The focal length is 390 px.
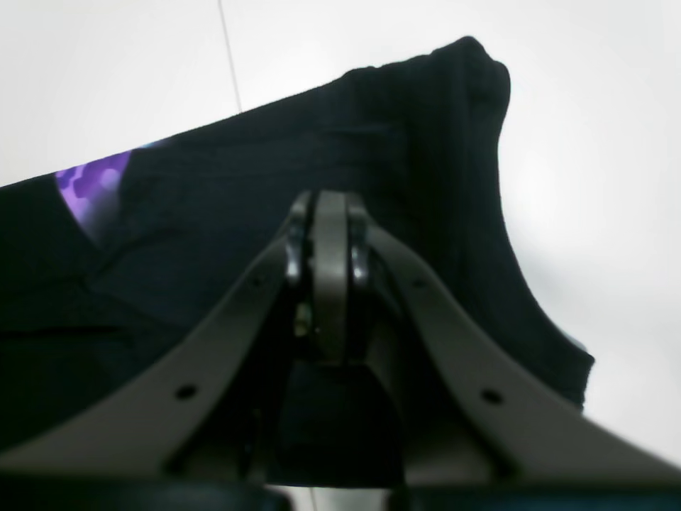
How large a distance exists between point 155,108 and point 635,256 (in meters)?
0.272

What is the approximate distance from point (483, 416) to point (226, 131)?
0.195 m

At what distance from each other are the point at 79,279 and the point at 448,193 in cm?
21.0

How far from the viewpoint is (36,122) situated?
26.0 centimetres

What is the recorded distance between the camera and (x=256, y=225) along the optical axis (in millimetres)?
201

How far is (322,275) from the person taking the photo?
0.093 metres

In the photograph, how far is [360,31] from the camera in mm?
208

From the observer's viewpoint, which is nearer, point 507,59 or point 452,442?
point 452,442

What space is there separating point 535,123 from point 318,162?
0.353 feet

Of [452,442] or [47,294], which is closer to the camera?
[452,442]

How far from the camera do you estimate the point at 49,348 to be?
223mm

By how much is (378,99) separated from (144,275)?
0.508 ft

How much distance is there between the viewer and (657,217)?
0.178 m

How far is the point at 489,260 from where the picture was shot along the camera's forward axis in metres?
0.171

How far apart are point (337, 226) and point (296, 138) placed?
0.111 meters

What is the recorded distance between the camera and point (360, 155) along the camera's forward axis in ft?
0.616

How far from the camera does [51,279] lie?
0.227 metres

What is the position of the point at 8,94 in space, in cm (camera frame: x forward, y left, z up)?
(26.6, 23.1, 11.2)

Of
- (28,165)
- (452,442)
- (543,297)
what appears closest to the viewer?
(452,442)

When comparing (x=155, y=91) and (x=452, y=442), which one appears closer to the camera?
(x=452, y=442)

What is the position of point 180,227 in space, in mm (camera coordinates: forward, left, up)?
(209, 87, 15)

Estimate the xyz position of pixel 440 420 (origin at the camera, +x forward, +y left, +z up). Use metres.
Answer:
(0.064, -0.016, -0.027)

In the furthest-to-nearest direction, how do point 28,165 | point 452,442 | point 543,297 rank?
point 28,165 → point 543,297 → point 452,442
